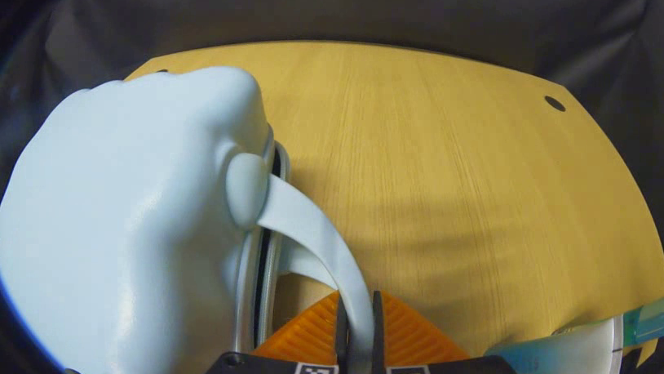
Query: distance camera point <255, 355>
Tell me briefly.
Result: 2.8 in from the camera.
Query: distance camera point <350, 114>
Tell me briefly.
Result: 12.6 in from the camera.
Query: distance camera point <254, 309>
Tell me briefly.
Result: 4.8 in from the camera.
Query: distance camera point <449, 149>
Tell me briefly.
Result: 11.1 in from the camera.
